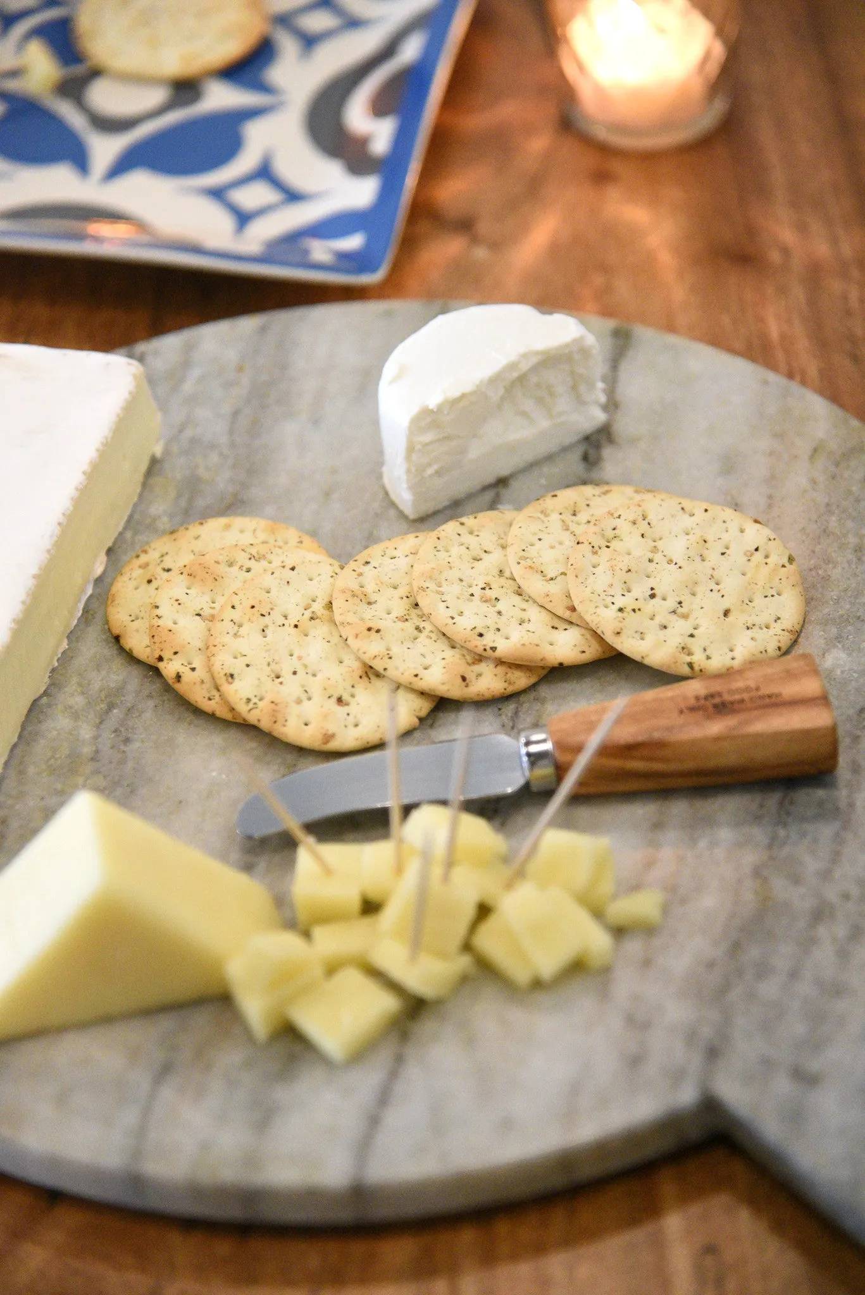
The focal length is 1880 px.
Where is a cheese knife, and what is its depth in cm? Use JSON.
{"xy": [631, 757], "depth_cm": 47.3}
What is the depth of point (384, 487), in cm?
56.9
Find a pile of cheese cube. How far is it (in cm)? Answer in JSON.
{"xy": [428, 929], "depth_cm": 43.9}
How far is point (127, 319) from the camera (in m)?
0.658
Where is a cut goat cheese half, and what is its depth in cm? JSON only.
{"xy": [483, 399], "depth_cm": 54.5}
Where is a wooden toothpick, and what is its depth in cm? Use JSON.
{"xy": [395, 777], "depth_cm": 44.8}
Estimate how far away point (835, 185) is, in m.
0.695
